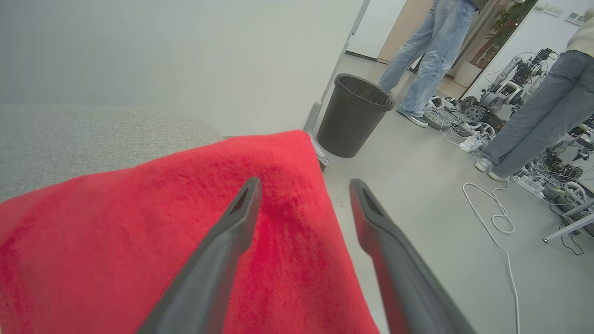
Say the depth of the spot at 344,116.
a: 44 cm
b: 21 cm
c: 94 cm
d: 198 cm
c
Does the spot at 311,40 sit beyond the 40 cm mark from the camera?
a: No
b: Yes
b
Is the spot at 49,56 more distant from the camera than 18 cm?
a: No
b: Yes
b
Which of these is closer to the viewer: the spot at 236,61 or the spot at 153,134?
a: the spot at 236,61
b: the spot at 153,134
b
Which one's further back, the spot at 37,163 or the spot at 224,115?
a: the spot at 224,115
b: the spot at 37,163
a
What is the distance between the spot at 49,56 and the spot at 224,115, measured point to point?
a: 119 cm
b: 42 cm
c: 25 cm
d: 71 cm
b
